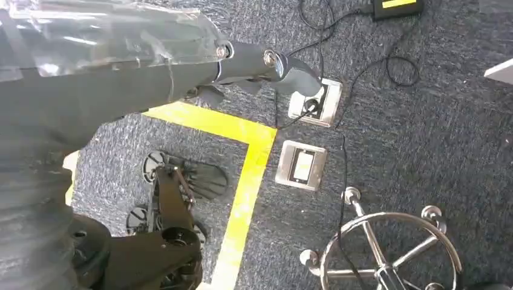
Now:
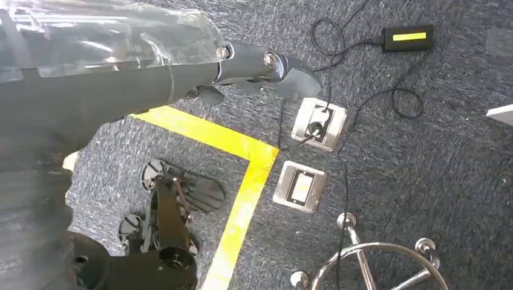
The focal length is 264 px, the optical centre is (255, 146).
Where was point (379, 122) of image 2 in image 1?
[375, 93]
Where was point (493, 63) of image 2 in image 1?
[488, 21]
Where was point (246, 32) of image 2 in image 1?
[233, 14]
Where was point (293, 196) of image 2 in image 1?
[295, 175]
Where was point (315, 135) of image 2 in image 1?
[311, 111]
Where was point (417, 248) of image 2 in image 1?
[423, 216]
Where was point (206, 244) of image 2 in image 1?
[213, 230]
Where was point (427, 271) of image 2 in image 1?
[434, 237]
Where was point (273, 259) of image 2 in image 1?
[281, 240]
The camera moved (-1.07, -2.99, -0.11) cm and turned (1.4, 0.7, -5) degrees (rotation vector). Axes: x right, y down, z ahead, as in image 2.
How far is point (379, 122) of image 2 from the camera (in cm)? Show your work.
Same point in image 1: (375, 93)
Lens distortion: small
With the camera's turn undone = (375, 93) rotated by (-1.4, -0.7, 5) degrees = (374, 110)
Disparity in y = 110 - 122 = -12 px
Pixels from centre = 110 - 146 = -36 px
Depth = (focal length · move down - pixels from centre · move ahead) / disparity = (264 · (-2.99) - (-36) · (-0.11)) / (-12) = (-789.36 - 3.96) / (-12) = -793.32 / (-12) = 66.1 cm
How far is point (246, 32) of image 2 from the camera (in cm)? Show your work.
Same point in image 1: (233, 14)
Lens distortion: small
With the camera's turn undone = (233, 14) rotated by (-1.4, -0.7, 5) degrees = (241, 20)
Disparity in y = 20 - 32 = -12 px
Pixels from centre = 20 - 146 = -126 px
Depth = (focal length · move down - pixels from centre · move ahead) / disparity = (264 · (-2.99) - (-126) · (-0.11)) / (-12) = (-789.36 - 13.86) / (-12) = -803.22 / (-12) = 66.9 cm
